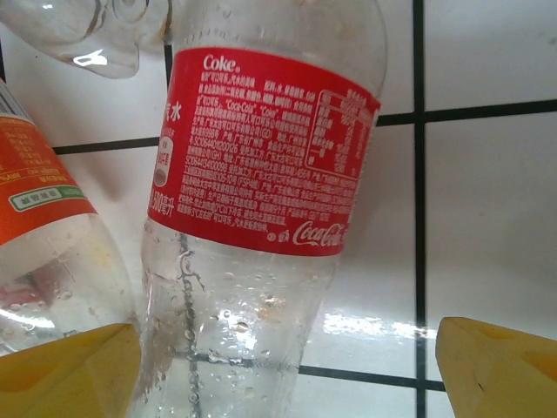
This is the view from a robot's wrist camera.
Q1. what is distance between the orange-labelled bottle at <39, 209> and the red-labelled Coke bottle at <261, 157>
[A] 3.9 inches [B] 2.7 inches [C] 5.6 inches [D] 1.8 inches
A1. A

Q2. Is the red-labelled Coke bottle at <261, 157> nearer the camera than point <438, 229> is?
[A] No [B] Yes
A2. B

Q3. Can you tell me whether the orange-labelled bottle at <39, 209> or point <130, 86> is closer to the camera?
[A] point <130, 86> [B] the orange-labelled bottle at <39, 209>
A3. B

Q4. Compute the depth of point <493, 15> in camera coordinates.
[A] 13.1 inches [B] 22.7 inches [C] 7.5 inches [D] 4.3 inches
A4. D

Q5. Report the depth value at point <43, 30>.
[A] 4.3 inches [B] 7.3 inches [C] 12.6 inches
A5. A

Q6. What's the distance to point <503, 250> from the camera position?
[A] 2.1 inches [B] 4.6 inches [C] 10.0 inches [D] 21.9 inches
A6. B

